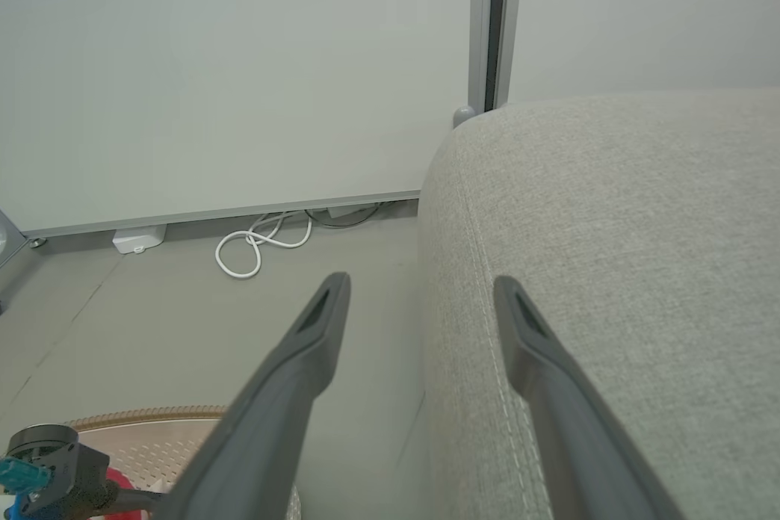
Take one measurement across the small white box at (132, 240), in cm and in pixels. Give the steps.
True span ≈ 10.0 cm
Edge pixels: (113, 242), (163, 237)
Span in pixels = sqrt((163 - 113)^2 + (242 - 237)^2) = 50 px
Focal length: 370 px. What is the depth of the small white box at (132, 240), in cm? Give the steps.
Depth = focal length * true span / span in pixels = 370 * 10.0 / 50 = 74.0 cm
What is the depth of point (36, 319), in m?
0.650
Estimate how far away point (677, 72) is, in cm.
61.9
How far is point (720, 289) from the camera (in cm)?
15.4
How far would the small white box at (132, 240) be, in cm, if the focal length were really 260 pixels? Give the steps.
Depth = focal length * true span / span in pixels = 260 * 10.0 / 50 = 52.0 cm
